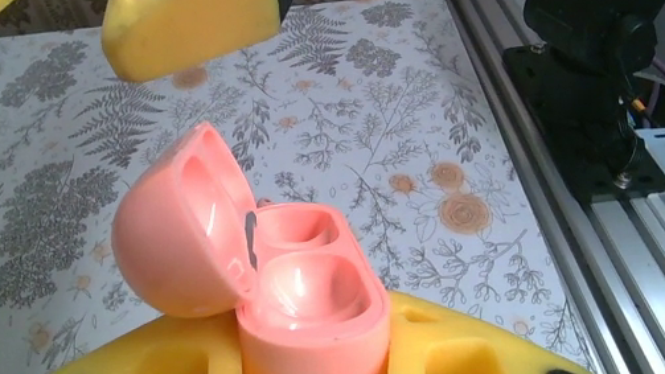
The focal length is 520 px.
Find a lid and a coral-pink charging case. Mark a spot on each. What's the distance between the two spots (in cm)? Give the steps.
Lid: pixel (175, 227), depth ≈ 6.0 cm
Coral-pink charging case: pixel (307, 340), depth ≈ 6.3 cm
Offset across the image ≈ 2.1 cm
Depth offset = 6.3 - 6.0 = 0.3 cm
Total distance = √(offset across the image² + depth offset²) = √(2.1² + 0.3²) = 2.1 cm
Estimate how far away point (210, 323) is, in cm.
7.5
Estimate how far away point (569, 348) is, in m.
0.321
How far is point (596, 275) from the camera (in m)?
0.359
